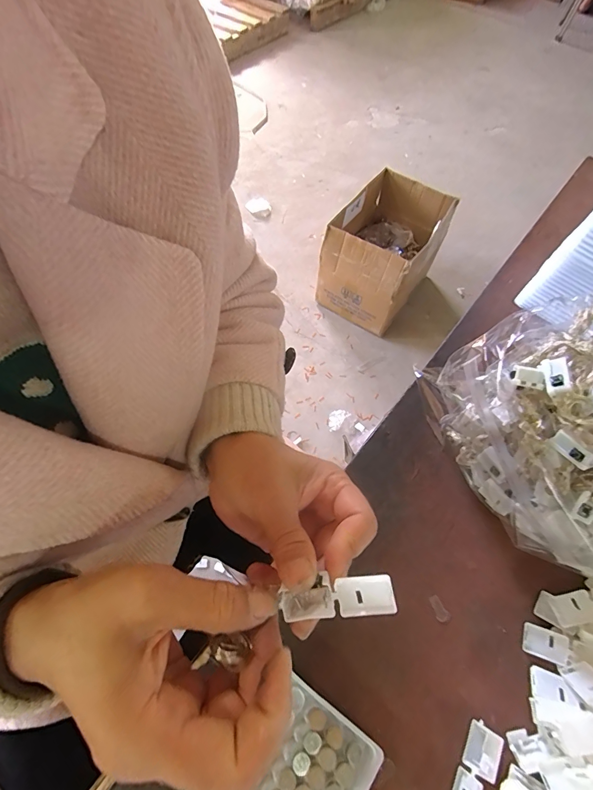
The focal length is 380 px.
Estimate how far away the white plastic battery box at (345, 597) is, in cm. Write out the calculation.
Opposite edges: (279, 600), (394, 591)
Real span ≈ 5.7 cm
Apparent span = sqrt((394 - 279)^2 + (600 - 591)^2) = 115 px
Distance = focal length * real span / apparent span = 380 * 5.7 / 115 = 18.8 cm
